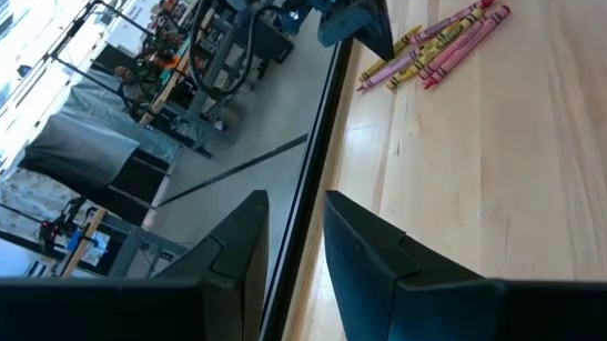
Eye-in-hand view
Moving forward 40 cm along where it's aimed, does the hand stay short of the yellow crayon @ 455,30?

No

i need the depth for the pink crayon @ 425,72

Approx. 35.3 cm

In the photo, does the yellow crayon @ 455,30 appear to the left of the hand?

No

Is the pink crayon @ 425,72 on the gripper's right or left side?

Right

